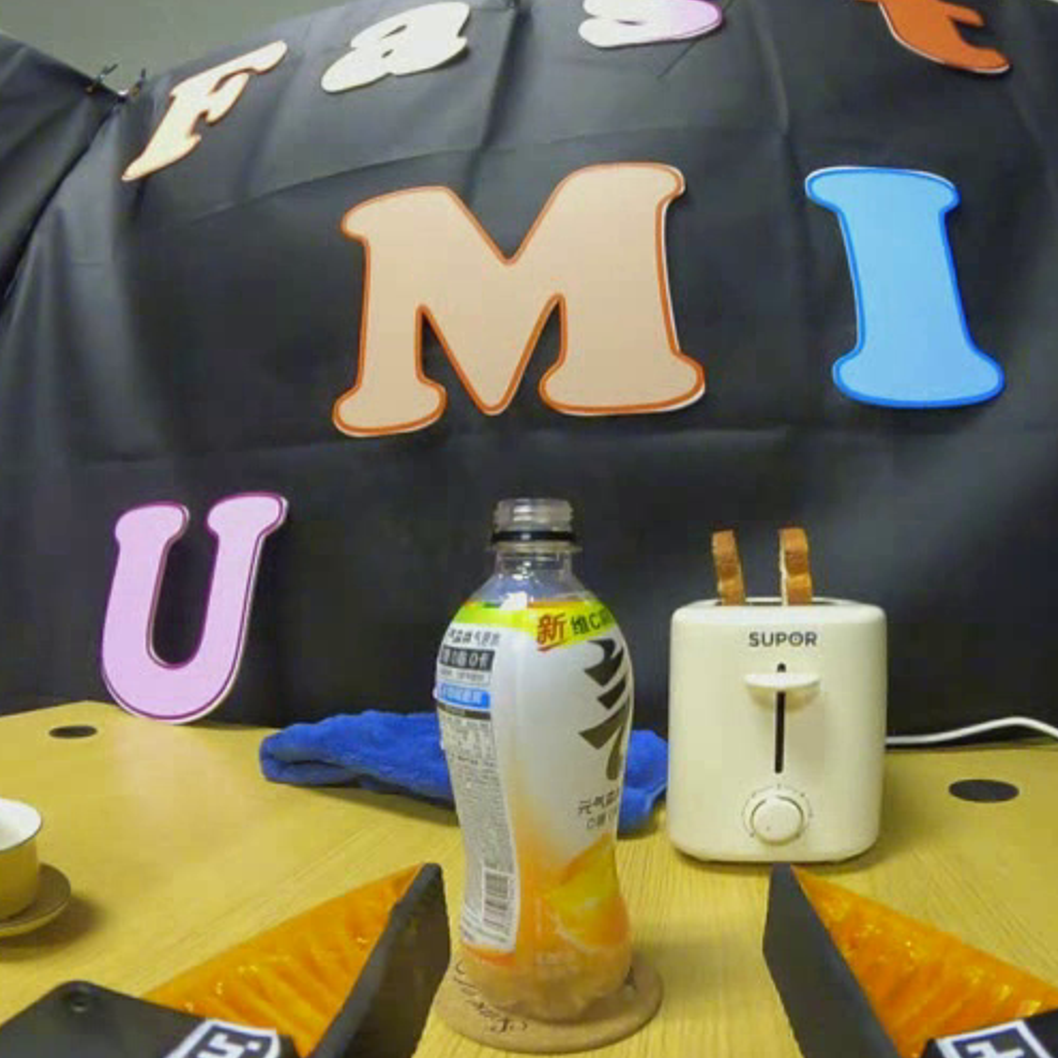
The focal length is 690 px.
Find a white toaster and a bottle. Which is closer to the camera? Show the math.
White toaster: pixel (776, 664), depth ≈ 36.1 cm
Bottle: pixel (538, 697), depth ≈ 19.2 cm
Compare the depths: 19.2 < 36.1
Closer: bottle
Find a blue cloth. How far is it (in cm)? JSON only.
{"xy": [375, 746], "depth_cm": 48.4}
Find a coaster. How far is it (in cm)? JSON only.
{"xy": [613, 1018], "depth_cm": 21.7}
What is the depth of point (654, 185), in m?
0.625
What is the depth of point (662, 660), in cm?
65.4
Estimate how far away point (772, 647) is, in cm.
36.2
